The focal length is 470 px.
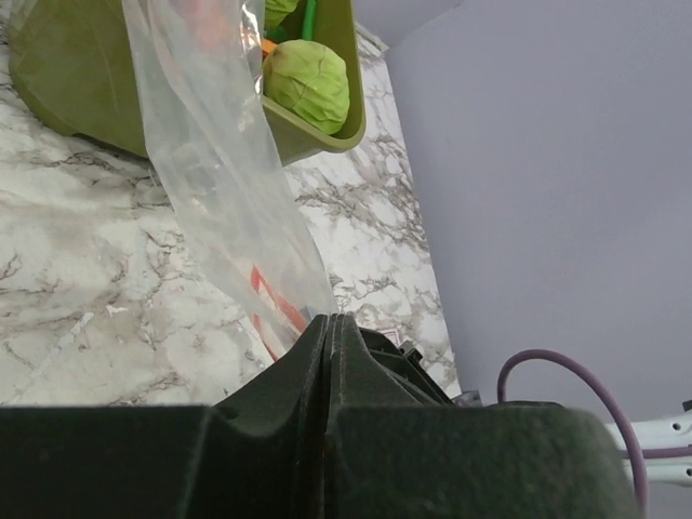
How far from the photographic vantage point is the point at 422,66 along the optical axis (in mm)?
982

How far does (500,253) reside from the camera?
86.0 centimetres

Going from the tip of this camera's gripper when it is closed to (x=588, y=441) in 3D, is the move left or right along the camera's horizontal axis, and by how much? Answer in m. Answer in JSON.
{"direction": "right", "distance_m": 0.022}

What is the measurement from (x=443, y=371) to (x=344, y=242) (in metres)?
0.314

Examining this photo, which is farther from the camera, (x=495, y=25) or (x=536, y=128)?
(x=495, y=25)

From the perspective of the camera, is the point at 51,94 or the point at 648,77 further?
the point at 648,77

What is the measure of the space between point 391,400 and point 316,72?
0.372m

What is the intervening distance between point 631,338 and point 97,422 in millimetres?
846

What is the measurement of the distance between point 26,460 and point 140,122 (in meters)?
0.381

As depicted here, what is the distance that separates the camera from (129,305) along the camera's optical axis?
1.298ft

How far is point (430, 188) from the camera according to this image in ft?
3.119

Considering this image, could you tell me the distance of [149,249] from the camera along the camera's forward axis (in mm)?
425

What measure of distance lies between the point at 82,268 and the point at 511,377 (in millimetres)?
721

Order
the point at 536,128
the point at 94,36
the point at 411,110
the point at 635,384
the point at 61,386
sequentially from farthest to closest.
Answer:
the point at 411,110 > the point at 536,128 > the point at 635,384 > the point at 61,386 > the point at 94,36

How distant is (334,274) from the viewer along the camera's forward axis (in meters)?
0.637

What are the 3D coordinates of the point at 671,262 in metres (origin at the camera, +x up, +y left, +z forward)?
(-0.004, -0.497, 0.700)

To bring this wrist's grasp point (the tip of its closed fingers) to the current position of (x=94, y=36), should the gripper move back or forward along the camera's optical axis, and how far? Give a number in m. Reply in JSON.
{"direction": "forward", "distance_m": 0.145}

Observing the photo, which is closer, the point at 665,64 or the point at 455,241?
the point at 665,64

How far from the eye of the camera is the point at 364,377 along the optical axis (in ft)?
0.298

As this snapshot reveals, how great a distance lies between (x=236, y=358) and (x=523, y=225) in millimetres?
588

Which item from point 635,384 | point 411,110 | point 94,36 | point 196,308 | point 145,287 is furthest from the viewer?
point 411,110

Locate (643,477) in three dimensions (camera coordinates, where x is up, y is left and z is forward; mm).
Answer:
(-172, -235, 360)

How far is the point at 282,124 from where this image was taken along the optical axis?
1.186 ft

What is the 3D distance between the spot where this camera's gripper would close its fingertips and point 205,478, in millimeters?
115

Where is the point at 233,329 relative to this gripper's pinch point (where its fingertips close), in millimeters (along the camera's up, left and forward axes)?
(-50, 109, 326)

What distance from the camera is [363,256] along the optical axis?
2.328ft

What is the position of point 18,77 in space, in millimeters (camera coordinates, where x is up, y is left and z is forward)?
(136, 244, 352)
